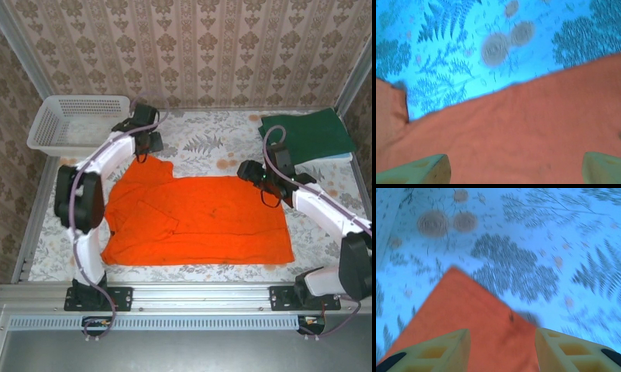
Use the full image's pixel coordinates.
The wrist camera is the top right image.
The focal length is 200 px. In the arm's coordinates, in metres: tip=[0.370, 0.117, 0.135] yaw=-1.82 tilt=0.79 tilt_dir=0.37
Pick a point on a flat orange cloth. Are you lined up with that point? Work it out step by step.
Flat orange cloth: at (553, 127)
Going straight down, the gripper lands at: (577, 140)
Gap right in the picture ≈ -0.023 m
Gap up in the picture ≈ 0.013 m
Picture right, in the arm's axes = (cos(yaw), sin(yaw)) = (cos(-1.82), sin(-1.82)) = (-0.247, -0.969)
Picture up, in the arm's axes = (-sin(yaw), cos(yaw)) = (0.969, -0.247)
Move = gap right * picture right + gap up * picture up = -0.023 * (-0.247, -0.969) + 0.013 * (0.969, -0.247) = (0.018, 0.019) m
Target = tip + move = (0.370, 0.117) + (0.018, 0.019) = (0.388, 0.136) m
Distance to move = sqrt(0.018^2 + 0.019^2) = 0.026 m
Lined up (within 0.02 m)? 0.026 >= 0.02, so no
